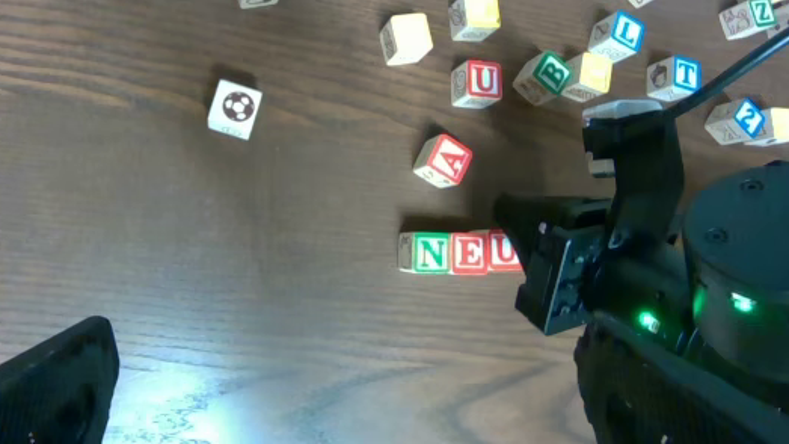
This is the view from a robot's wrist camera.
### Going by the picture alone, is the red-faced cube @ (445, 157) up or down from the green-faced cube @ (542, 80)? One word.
Down

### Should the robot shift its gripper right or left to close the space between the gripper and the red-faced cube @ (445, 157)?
Right

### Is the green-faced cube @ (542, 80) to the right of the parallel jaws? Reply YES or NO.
YES

